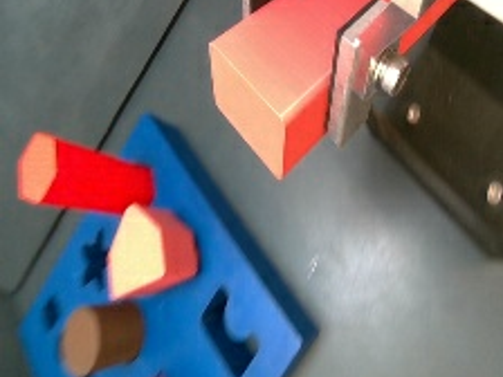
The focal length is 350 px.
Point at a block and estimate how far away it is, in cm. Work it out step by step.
Pixel: (153, 250)
Endpoints: (111, 252), (196, 252)
Apparent size = 196 - 111 = 85 px
Actual size ~ 6.6 cm
Distance = focal length * actual size / apparent size = 350 * 6.6 / 85 = 27.2 cm
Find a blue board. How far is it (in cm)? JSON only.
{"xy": [225, 339], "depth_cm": 30.8}
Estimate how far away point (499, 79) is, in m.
0.268
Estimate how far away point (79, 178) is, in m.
0.263
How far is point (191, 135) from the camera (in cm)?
39.1
